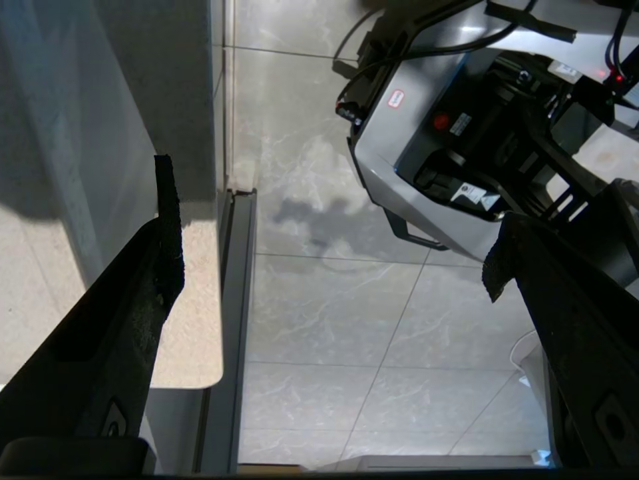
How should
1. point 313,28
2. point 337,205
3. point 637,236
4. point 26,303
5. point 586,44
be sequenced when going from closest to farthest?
point 26,303
point 637,236
point 586,44
point 313,28
point 337,205

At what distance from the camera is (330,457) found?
209.5 cm

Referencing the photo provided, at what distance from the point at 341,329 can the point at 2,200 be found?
1336 millimetres

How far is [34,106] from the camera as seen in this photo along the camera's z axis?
108mm

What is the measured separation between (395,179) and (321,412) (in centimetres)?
129.3

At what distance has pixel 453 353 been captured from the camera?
1.525 metres

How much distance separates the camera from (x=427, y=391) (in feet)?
5.533

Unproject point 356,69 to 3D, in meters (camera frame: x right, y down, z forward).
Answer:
(0.072, -0.340, 0.853)

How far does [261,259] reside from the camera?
1.200 metres

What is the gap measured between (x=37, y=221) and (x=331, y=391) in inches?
65.65

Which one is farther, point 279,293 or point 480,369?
point 480,369

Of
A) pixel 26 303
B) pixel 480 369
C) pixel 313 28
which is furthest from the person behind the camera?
pixel 480 369

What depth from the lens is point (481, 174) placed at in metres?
0.823

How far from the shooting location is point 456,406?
5.823 feet

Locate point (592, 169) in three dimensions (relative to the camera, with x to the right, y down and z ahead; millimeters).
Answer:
(656, -171, 1049)

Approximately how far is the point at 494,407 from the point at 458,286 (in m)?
0.798

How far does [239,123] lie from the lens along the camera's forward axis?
94.9 centimetres

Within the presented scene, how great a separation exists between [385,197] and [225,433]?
1.676 feet

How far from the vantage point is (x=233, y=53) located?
0.861 meters

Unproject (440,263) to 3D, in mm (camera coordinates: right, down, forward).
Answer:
(343, 66, 1235)

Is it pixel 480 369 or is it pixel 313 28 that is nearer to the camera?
pixel 313 28

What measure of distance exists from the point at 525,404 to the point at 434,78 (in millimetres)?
1572

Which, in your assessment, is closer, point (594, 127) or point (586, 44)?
point (586, 44)
